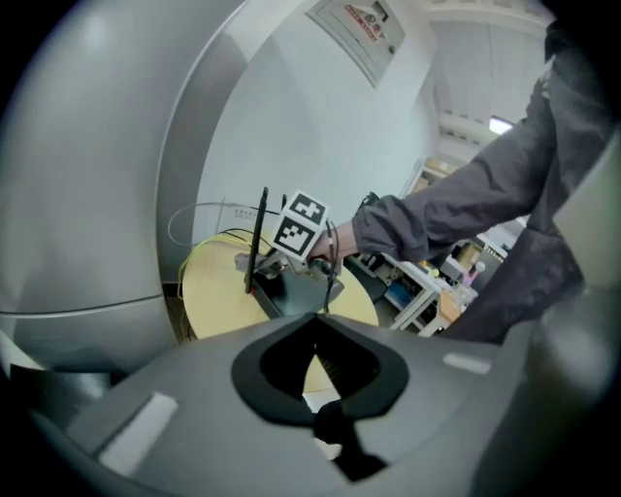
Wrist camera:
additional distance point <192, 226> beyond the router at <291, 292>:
0.137 metres
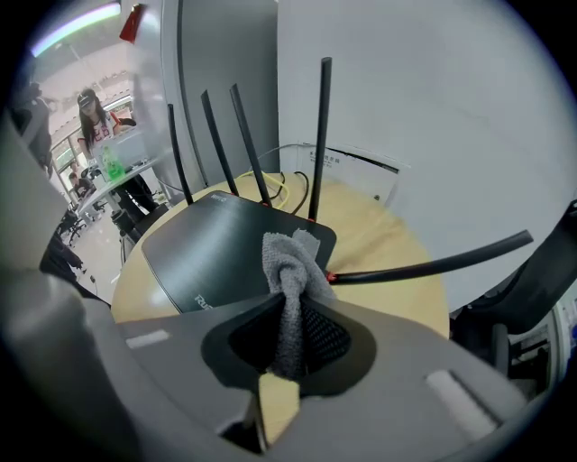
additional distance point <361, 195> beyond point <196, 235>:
0.154 metres
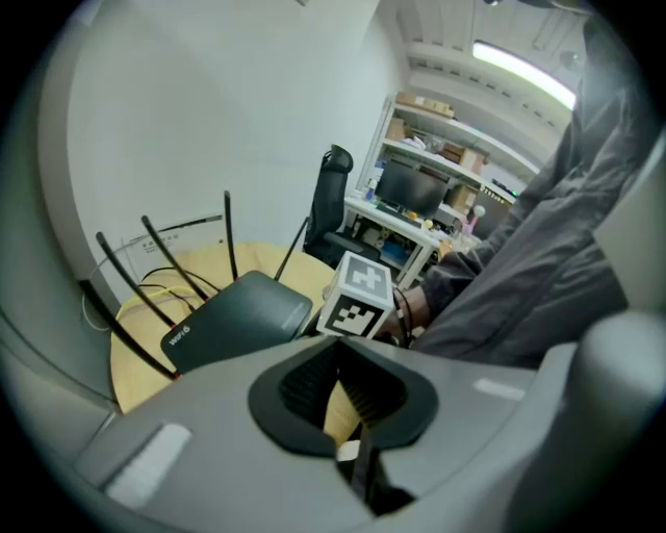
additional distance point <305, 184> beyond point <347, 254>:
0.513 metres
